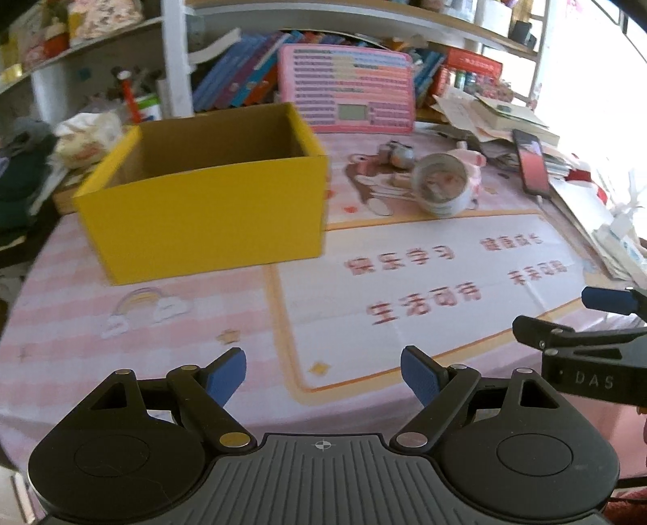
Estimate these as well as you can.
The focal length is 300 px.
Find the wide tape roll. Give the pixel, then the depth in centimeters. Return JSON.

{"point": [441, 188], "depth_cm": 40.2}

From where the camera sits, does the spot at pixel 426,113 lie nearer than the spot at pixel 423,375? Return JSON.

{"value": false}

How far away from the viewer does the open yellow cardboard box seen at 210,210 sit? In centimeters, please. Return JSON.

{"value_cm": 25.1}

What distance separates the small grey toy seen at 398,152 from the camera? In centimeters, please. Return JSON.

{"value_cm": 47.8}

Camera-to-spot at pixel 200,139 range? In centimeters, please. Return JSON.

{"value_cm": 38.0}

